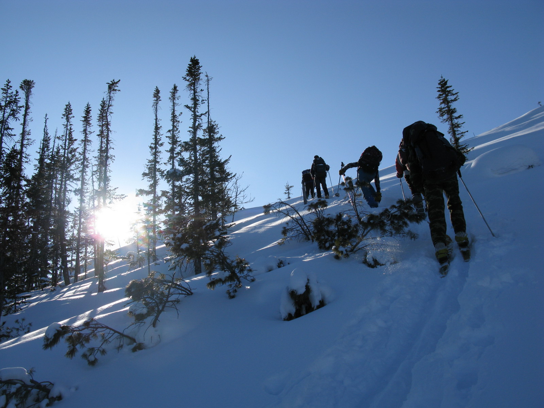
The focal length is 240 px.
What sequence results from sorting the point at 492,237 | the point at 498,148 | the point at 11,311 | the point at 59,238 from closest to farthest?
the point at 492,237, the point at 498,148, the point at 11,311, the point at 59,238

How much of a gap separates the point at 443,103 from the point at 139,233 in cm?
2798

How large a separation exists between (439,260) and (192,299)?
3.46 m

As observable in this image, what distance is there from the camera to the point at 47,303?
38.8ft

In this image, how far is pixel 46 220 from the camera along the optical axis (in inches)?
814

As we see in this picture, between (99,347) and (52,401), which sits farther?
(99,347)

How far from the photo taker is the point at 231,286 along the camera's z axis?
152 inches

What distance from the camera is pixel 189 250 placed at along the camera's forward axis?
4039 mm

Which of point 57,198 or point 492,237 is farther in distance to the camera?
point 57,198

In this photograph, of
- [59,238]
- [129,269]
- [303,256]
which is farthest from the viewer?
[59,238]

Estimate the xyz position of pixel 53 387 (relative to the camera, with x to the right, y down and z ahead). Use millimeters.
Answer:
(-2033, 1704, 2270)

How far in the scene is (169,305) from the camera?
347 cm

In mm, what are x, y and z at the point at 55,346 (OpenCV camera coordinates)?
(-2690, 1771, 3041)

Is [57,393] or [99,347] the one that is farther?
[99,347]

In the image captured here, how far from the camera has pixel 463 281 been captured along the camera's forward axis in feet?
8.67

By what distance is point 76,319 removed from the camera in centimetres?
519

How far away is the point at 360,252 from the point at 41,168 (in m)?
27.8

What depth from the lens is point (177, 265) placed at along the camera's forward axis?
4562 millimetres

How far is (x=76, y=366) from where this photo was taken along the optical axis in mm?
2662

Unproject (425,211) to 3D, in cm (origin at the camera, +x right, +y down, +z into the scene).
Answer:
(277, 14, 441)

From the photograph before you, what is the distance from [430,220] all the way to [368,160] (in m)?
3.58

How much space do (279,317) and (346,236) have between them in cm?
225

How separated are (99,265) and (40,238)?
416 inches
